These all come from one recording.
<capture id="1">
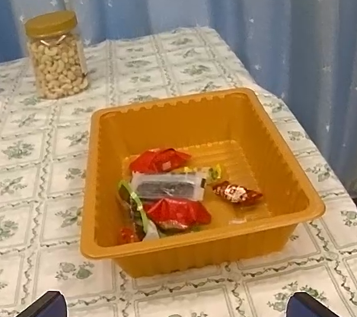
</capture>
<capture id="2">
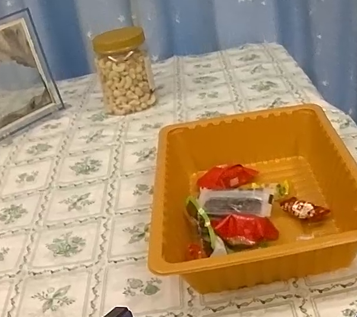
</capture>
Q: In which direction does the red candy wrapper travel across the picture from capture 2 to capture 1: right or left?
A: Left.
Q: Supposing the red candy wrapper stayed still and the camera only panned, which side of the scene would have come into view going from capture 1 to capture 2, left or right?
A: Left.
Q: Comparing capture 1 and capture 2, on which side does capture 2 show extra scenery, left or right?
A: Left.
